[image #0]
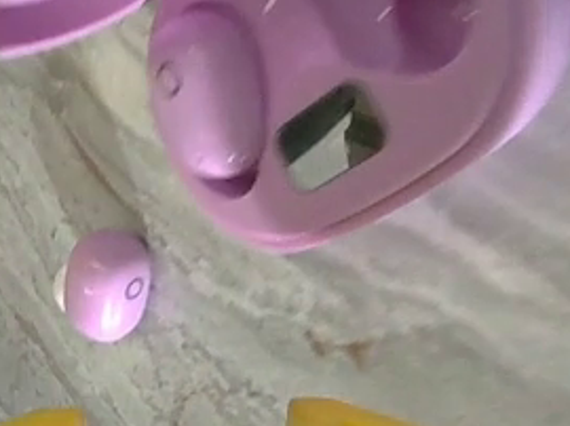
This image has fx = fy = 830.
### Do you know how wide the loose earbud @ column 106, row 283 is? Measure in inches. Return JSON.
{"answer_in": 0.6}

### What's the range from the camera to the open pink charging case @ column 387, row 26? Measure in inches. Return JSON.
{"answer_in": 3.4}

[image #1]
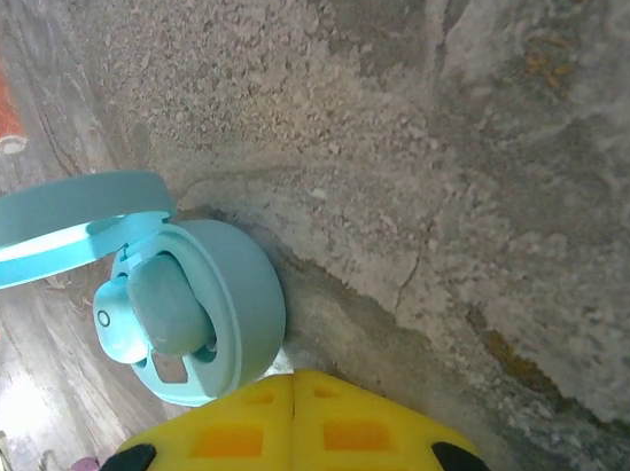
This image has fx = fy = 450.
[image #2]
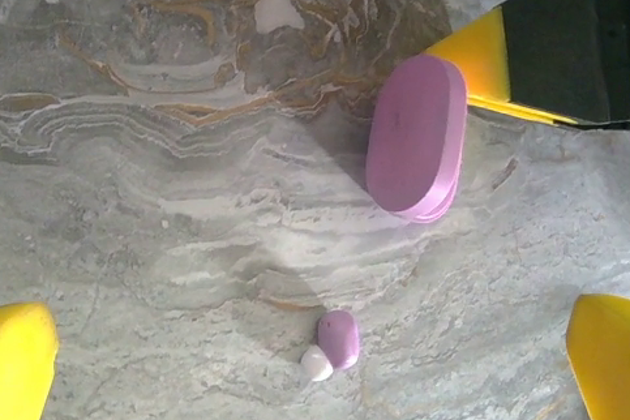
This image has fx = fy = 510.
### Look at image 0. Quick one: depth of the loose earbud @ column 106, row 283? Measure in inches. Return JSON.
{"answer_in": 5.8}

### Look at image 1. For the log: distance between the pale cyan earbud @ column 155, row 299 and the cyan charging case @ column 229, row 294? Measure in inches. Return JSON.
{"answer_in": 0.6}

